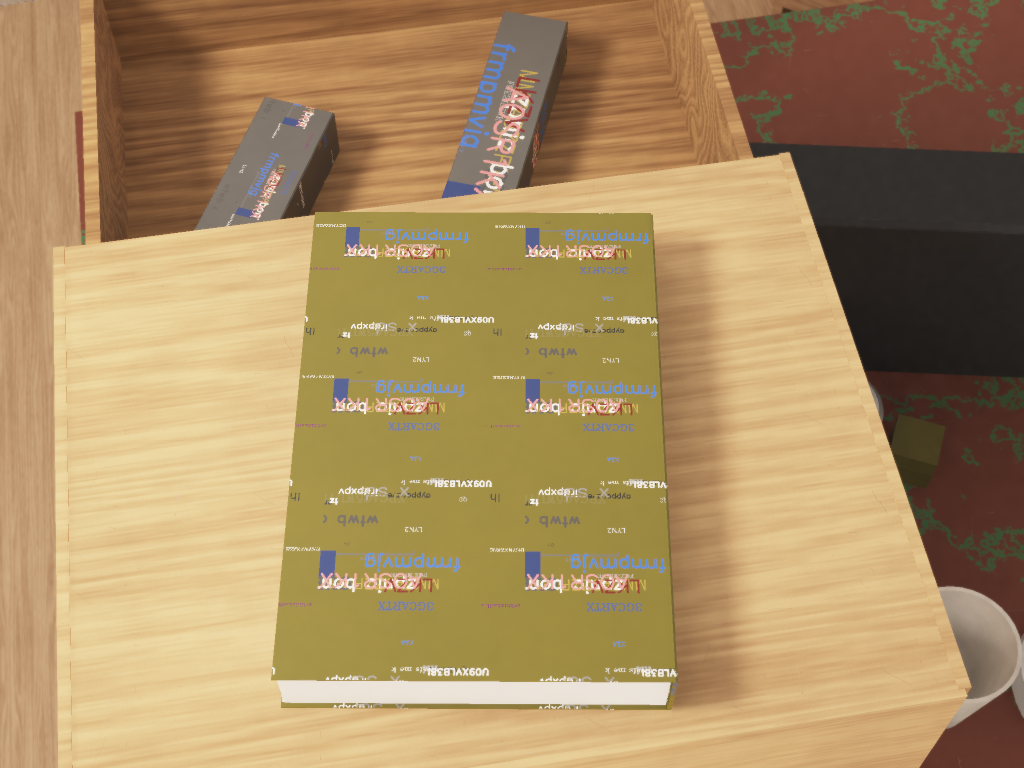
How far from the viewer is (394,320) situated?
74.4cm

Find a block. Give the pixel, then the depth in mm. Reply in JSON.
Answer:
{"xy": [916, 449], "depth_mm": 1231}

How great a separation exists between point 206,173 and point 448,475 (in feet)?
1.21

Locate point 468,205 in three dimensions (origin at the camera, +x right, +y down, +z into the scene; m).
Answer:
(-0.023, -0.095, 0.824)

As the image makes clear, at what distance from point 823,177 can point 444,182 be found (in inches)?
21.65

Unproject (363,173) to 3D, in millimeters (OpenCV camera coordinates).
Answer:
(-94, -133, 979)

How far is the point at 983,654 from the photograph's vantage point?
1134 millimetres

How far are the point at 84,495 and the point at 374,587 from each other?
0.16m

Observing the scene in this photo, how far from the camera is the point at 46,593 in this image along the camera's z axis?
217.2 centimetres

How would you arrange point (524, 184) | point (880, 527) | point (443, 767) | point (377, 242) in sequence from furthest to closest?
point (524, 184) > point (377, 242) > point (880, 527) > point (443, 767)

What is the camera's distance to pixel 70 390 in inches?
30.00

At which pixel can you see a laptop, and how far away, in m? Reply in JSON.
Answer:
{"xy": [921, 267], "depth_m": 1.158}

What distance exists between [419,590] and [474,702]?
0.180 feet

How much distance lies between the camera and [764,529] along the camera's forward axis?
721 mm

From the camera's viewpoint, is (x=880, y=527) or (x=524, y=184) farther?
(x=524, y=184)

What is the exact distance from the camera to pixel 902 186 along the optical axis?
1408mm

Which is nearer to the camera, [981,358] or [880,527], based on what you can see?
[880,527]

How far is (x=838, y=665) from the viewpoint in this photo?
685mm

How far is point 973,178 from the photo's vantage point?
141.3 cm
